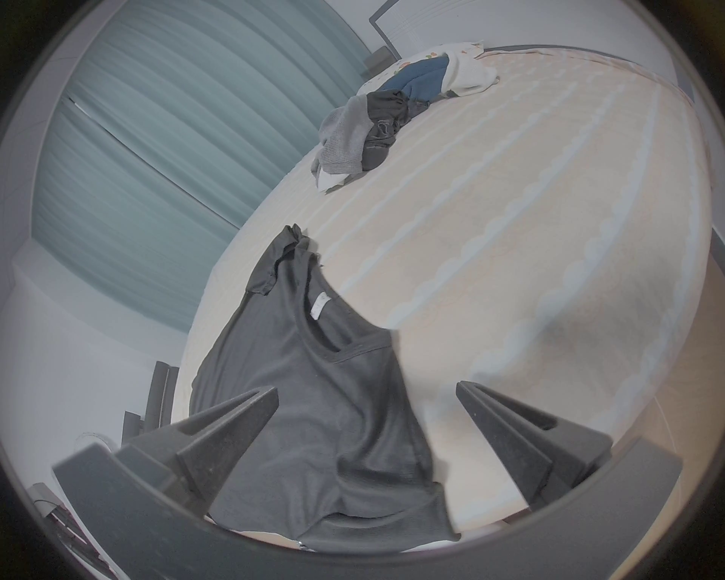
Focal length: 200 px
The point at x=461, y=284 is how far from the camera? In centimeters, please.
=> around 14 centimeters
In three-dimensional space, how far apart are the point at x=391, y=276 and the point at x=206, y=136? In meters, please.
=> around 1.66 meters
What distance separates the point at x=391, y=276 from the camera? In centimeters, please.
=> around 19 centimeters
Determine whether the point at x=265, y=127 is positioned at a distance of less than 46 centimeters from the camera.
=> nope
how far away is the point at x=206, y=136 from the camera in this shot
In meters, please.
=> around 0.89 meters
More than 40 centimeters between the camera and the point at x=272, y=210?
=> yep
